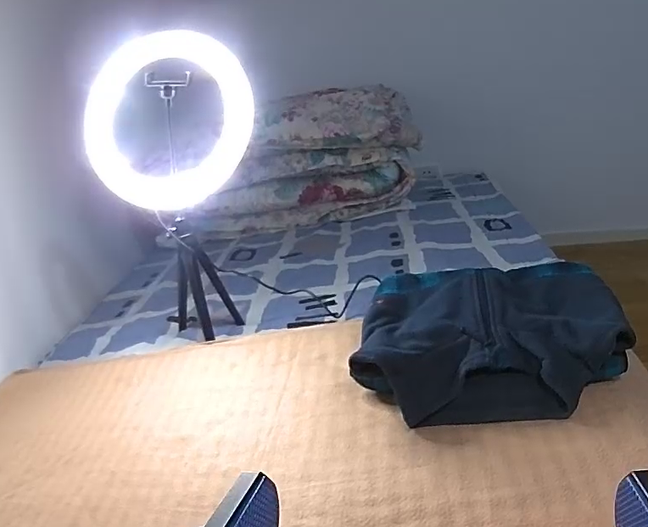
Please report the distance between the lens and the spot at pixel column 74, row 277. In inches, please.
40.1 inches

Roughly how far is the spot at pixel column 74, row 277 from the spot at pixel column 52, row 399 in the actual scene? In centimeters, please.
38.2 centimeters

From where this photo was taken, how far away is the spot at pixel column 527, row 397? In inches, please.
16.9 inches

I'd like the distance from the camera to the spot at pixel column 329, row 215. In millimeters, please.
1285 millimeters

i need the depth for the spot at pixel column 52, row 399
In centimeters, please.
69.3 centimeters

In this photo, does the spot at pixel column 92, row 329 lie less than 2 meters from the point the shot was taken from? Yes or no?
yes

